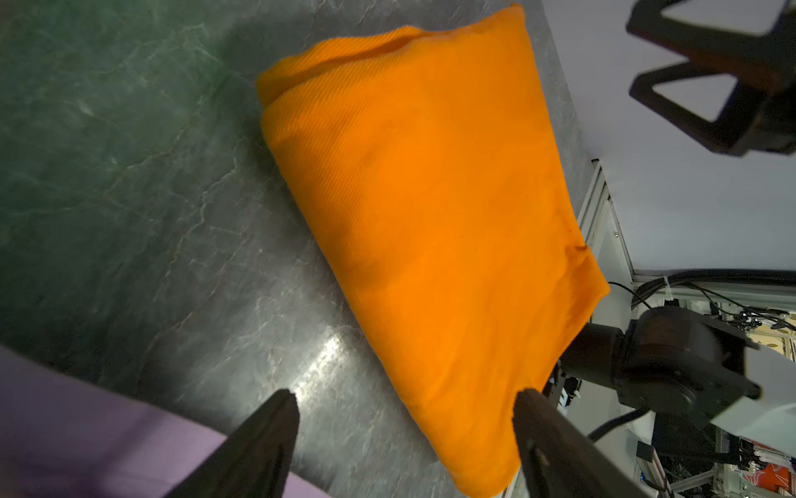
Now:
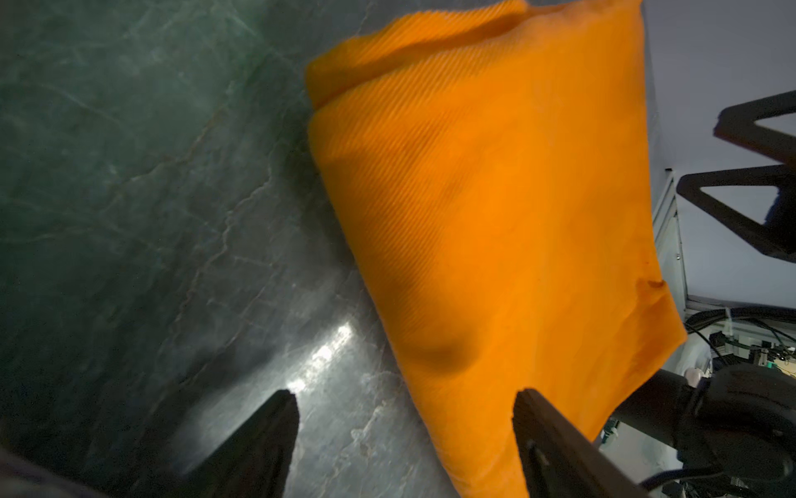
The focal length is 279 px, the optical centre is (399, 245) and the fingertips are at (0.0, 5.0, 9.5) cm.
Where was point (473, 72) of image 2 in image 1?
[371, 75]
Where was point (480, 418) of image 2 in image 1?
[418, 343]
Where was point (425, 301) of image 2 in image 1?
[359, 243]
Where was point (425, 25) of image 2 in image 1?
[337, 46]
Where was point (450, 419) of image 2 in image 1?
[395, 345]
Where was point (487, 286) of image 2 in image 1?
[409, 235]
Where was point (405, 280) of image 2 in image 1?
[343, 228]
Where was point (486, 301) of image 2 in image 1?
[410, 245]
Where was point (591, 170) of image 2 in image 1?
[499, 154]
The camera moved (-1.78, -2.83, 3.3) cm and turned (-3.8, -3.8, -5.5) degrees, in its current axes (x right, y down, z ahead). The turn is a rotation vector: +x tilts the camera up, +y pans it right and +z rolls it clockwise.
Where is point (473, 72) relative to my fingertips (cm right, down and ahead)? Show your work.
In image 1: (371, 75)
Lens distortion: small
With the camera's turn undone = (371, 75) rotated by (3.8, 3.8, 5.5) degrees = (407, 48)
Shift in x = 407 - 473 = -66 px
Pixels from centre = 407 - 399 = 8 px
Depth = (focal length * move right - pixels from centre * move ahead) / shift = (279 * (-1.78) - 8 * 3.3) / (-66) = (-496.62 - 26.4) / (-66) = -523.02 / (-66) = 7.9 cm
Right of the camera ~ 2.1 cm
Down from the camera ~ -4.6 cm
Offset = (right, down, depth) - fingertips = (2.1, -4.6, 7.9) - (0.0, 5.0, 9.5) = (2.1, -9.6, -1.6) cm
Would closing now pinch that exact spot? no
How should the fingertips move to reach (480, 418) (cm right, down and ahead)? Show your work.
In image 1: (418, 343)
Lens distortion: small
With the camera's turn undone = (418, 343) rotated by (3.8, 3.8, 5.5) degrees = (428, 325)
Shift in y = 325 - 418 = -93 px
Pixels from centre = 325 - 245 = 80 px
Depth = (focal length * move down - pixels from centre * move ahead) / shift = (279 * (-2.83) - 80 * 3.3) / (-93) = (-789.57 - 264) / (-93) = -1053.57 / (-93) = 11.3 cm
Right of the camera ~ 3.3 cm
Down from the camera ~ 6.5 cm
Offset = (right, down, depth) - fingertips = (3.3, 6.5, 11.3) - (0.0, 5.0, 9.5) = (3.3, 1.5, 1.8) cm
Would closing now pinch that exact spot? no
